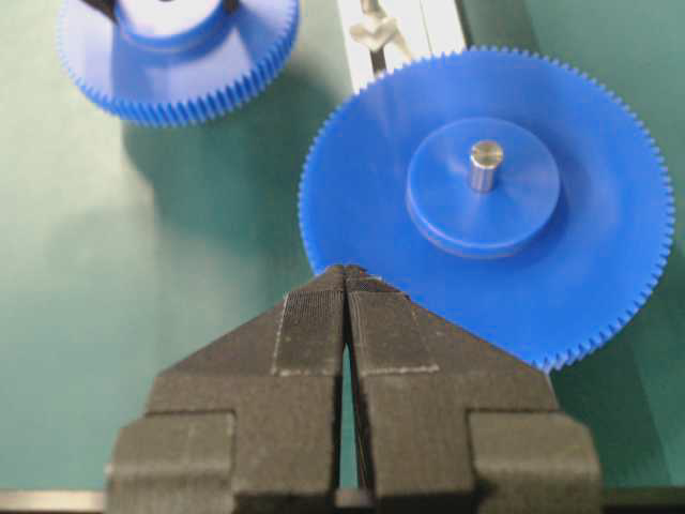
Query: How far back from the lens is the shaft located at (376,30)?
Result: It's 0.340 meters away.
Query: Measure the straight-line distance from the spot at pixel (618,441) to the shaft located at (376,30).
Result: I'd say 0.216 meters.
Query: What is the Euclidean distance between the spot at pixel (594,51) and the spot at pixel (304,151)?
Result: About 0.151 meters, straight-line.
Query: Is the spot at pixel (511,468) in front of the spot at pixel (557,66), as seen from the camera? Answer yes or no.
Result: yes
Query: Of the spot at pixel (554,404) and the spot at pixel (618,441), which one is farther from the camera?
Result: The farther one is the spot at pixel (618,441).
